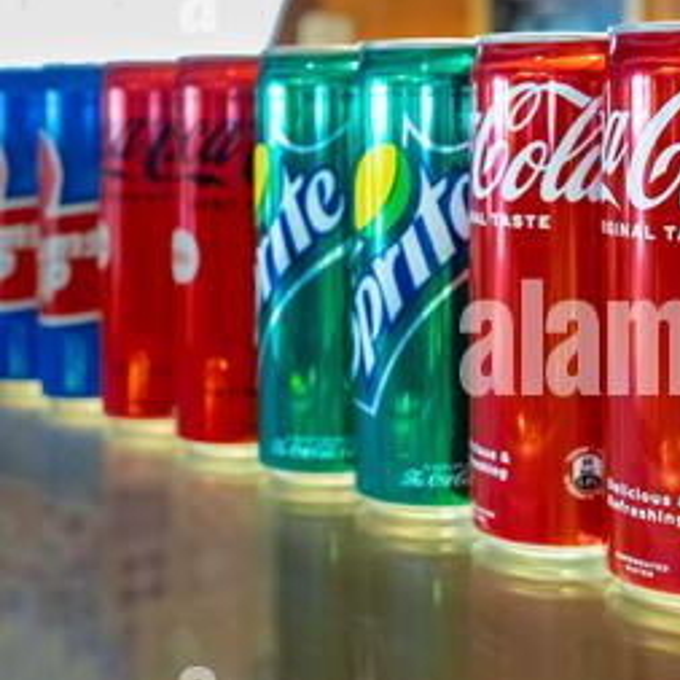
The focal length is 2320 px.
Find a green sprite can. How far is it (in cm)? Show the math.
Location: (412, 272)
Opposite edges: (412, 41), (412, 503)
Apparent size = 503 - 41 = 462 px
Physical size ≈ 13.1 cm
Distance = focal length × physical size / apparent size = 2320 × 13.1 / 462 = 65.8 cm
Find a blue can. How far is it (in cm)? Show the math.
Location: (71, 232)
Opposite edges: (68, 396), (71, 65)
Apparent size = √((71 - 68)² + (396 - 65)²) = 331 px
Physical size ≈ 11.8 cm
Distance = focal length × physical size / apparent size = 2320 × 11.8 / 331 = 82.7 cm
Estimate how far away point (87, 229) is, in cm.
82.5
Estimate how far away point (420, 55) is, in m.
0.643
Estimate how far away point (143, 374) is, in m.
0.786
